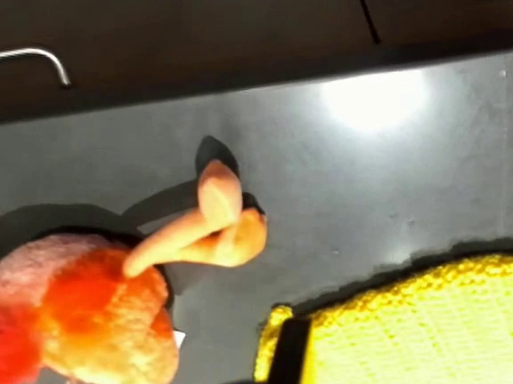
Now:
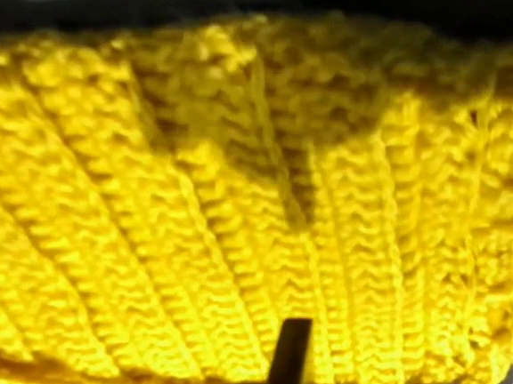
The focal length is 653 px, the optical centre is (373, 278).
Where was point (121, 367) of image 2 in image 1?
out of view
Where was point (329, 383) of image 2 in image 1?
out of view
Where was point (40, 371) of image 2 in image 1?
out of view
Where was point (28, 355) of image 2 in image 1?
out of view
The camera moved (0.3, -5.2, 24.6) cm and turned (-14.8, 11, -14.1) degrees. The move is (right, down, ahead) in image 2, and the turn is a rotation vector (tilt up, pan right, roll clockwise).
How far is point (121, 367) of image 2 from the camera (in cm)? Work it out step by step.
Match in image 1: out of view, so can't triangulate
Depth ≈ 21.3 cm
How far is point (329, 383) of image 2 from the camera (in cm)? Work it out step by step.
Match in image 1: out of view, so can't triangulate
Depth ≈ 23.2 cm
